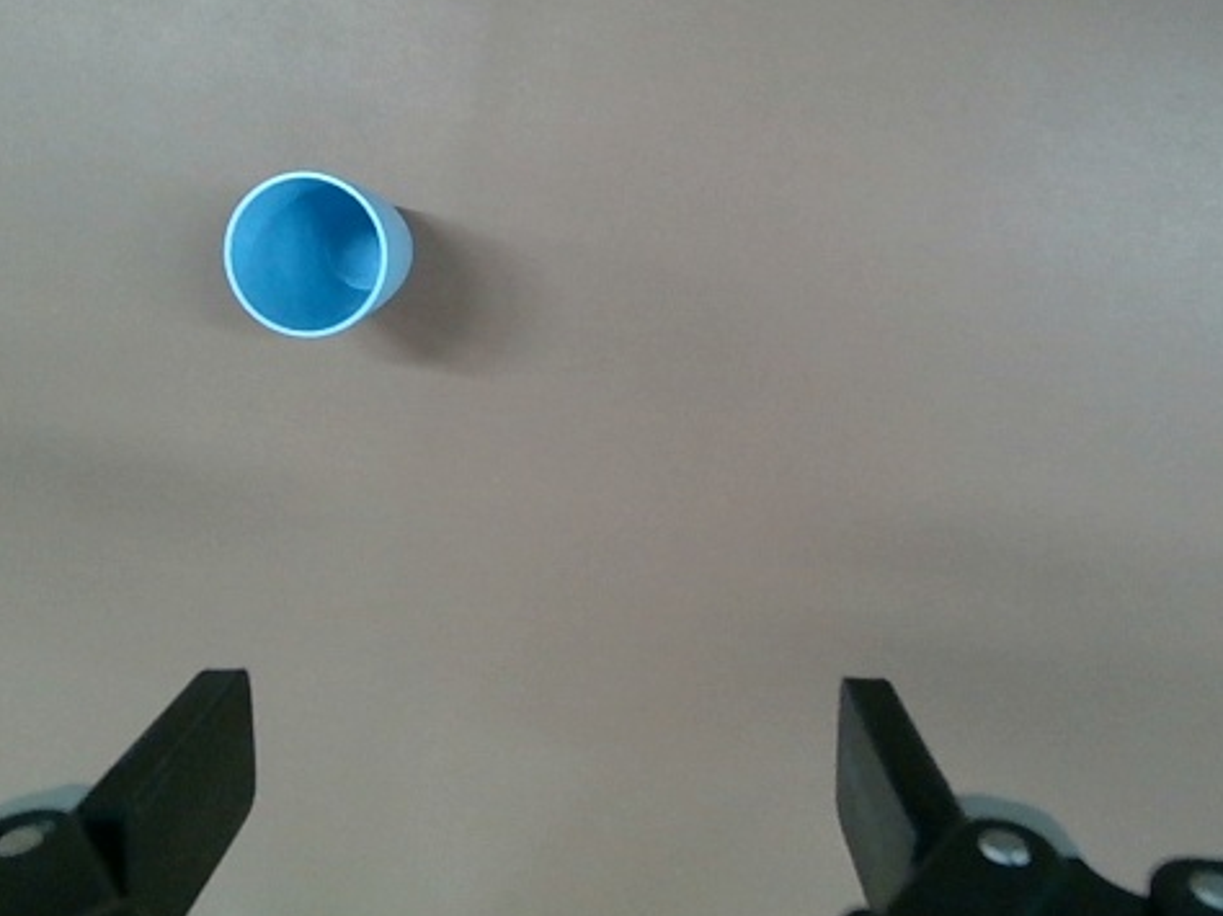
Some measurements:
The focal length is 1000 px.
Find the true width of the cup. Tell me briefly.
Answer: Side to side, the width of the cup is about 8.4 cm.
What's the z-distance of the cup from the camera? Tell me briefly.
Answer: From the viewpoint of this photo, the cup is 57.0 cm away.
